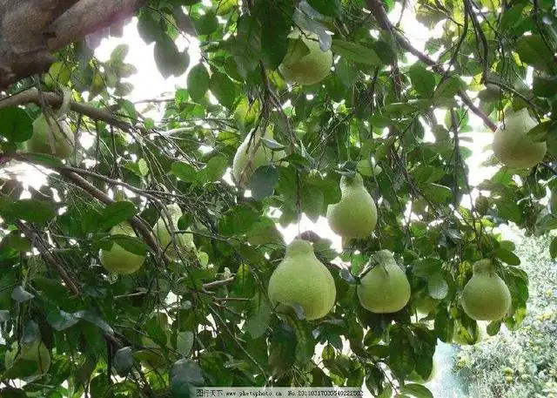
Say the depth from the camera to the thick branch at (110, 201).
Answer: ~95.9 in
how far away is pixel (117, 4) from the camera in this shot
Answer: ~68.7 in
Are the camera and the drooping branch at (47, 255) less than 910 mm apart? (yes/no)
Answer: No
